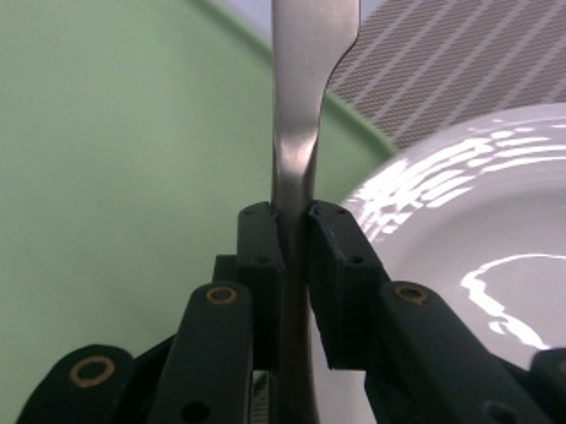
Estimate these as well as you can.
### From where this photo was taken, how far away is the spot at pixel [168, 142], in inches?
7.5

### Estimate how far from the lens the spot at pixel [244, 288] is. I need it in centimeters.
7.3

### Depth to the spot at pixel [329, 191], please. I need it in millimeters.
182

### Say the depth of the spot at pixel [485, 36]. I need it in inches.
7.5

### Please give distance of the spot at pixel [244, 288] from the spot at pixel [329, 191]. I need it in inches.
4.5

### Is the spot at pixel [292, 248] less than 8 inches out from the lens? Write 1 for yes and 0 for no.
1

